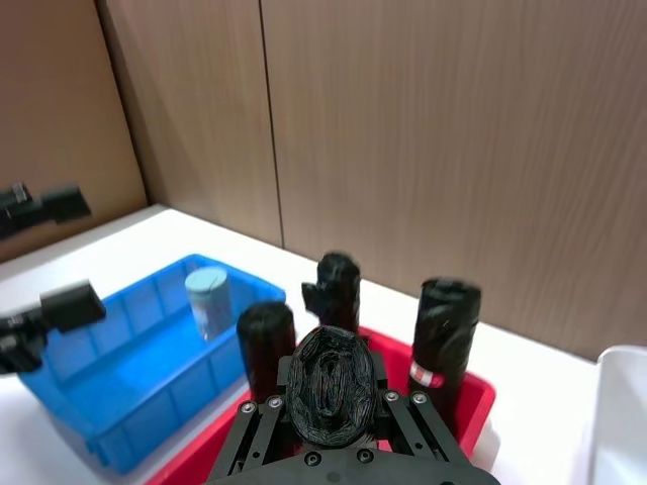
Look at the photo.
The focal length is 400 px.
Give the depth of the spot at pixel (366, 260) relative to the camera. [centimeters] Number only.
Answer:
59.0
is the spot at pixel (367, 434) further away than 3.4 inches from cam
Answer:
yes
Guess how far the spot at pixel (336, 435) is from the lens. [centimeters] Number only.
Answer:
12.7
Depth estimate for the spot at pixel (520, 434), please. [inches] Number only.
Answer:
14.7
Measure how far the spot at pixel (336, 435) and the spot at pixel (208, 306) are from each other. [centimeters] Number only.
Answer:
36.5
